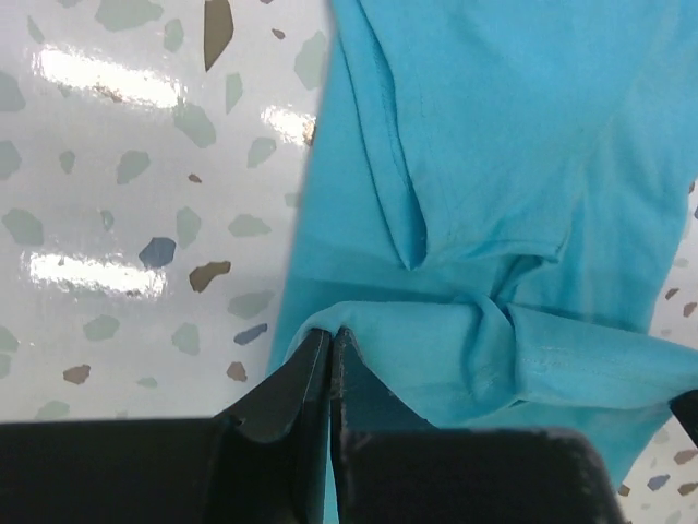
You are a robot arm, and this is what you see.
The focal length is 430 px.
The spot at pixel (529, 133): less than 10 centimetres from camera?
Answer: No.
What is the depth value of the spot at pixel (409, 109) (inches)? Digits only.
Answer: 7.1
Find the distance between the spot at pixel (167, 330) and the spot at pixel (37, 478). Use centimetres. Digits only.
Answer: 16.7
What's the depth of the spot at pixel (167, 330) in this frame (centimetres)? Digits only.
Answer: 18.6
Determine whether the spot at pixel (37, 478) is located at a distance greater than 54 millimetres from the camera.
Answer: No.
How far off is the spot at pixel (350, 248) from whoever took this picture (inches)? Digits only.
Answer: 7.6
